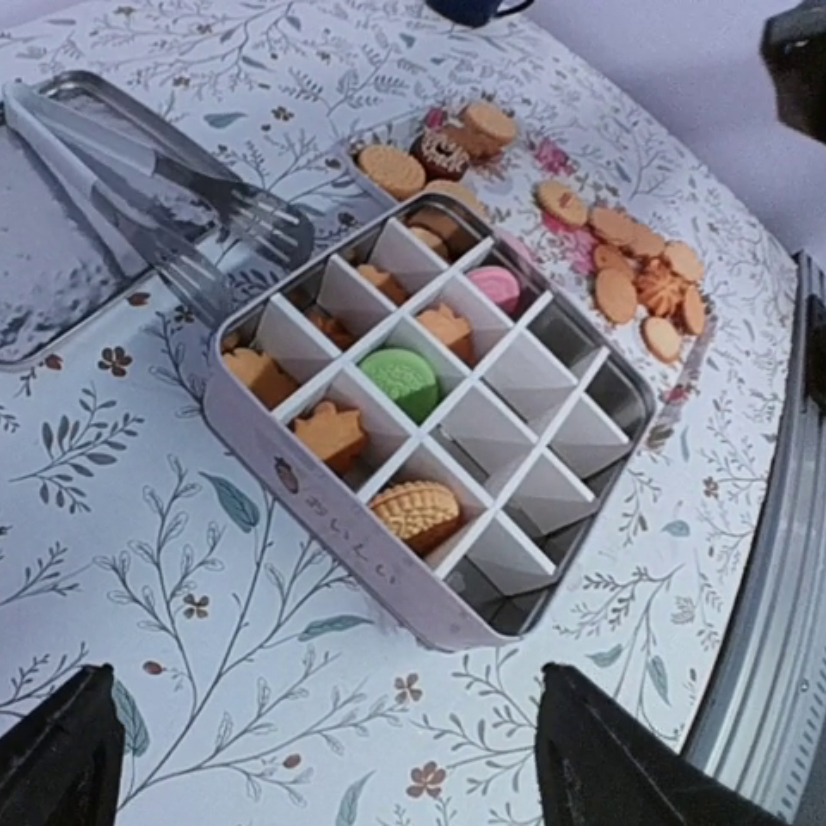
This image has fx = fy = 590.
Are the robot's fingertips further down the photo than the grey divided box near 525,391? Yes.
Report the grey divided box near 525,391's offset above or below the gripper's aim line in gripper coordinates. 39 mm down.
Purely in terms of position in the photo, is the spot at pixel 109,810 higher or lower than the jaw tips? Lower.
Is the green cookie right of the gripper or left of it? Right.
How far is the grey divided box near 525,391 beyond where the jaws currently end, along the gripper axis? 220 mm.
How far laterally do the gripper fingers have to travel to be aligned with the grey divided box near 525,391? 108 mm right.
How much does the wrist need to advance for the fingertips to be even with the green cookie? 190 mm.
